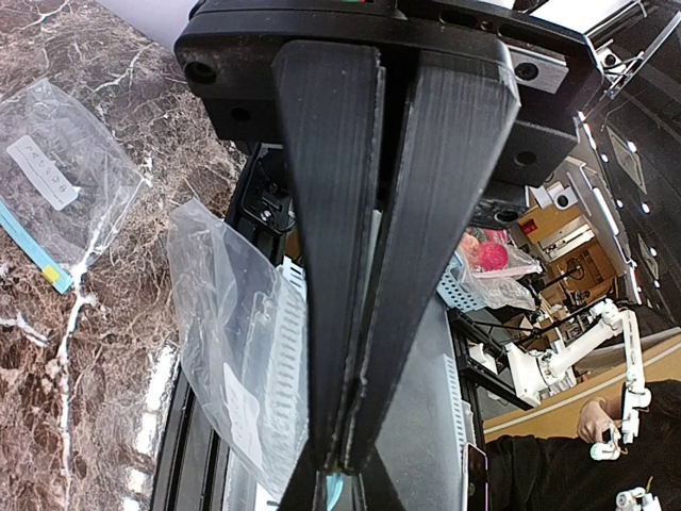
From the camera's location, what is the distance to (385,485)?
66 mm

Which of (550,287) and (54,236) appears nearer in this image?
(54,236)

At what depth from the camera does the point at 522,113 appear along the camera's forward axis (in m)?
0.086

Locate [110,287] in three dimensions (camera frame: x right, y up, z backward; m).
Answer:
(-0.184, -0.026, -0.266)

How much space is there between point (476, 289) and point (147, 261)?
1.912ft

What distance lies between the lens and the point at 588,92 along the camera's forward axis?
0.071 meters

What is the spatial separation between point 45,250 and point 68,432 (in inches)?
5.58

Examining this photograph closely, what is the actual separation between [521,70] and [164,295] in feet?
1.026

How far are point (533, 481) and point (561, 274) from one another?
4.560 metres

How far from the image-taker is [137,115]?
1.242ft

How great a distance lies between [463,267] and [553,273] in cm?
473.5

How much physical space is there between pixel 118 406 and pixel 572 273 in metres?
5.212

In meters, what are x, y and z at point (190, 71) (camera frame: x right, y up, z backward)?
(-0.033, 0.043, -0.073)

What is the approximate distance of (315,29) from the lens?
6.1 centimetres

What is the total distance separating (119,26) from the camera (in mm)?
425

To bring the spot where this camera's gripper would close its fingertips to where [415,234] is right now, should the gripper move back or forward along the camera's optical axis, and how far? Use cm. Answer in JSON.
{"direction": "back", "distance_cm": 3.4}

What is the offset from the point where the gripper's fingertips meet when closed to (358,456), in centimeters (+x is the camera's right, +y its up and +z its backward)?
(0.3, 1.4, 2.7)

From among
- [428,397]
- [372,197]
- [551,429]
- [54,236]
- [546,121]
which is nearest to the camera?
[372,197]

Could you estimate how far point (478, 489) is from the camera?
0.486m

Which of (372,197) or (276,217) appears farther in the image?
(276,217)

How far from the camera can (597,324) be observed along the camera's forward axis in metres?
0.783

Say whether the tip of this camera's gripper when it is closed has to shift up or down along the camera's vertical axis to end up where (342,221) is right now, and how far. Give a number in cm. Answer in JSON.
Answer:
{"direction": "up", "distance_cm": 6.0}

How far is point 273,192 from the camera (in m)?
0.480

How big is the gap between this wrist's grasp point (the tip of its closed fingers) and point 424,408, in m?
0.465

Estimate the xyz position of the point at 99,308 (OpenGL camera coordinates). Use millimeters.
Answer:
(-185, -41, -250)

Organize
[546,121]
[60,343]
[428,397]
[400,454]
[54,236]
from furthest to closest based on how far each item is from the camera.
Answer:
1. [428,397]
2. [400,454]
3. [54,236]
4. [60,343]
5. [546,121]

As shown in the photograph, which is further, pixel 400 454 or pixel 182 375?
pixel 400 454
